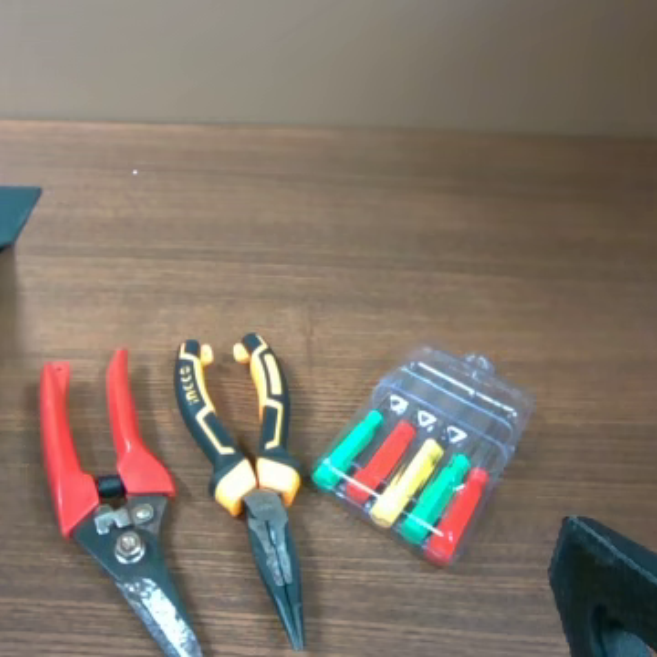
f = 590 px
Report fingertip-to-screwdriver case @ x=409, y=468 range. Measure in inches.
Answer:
Looks like 7.8 inches.
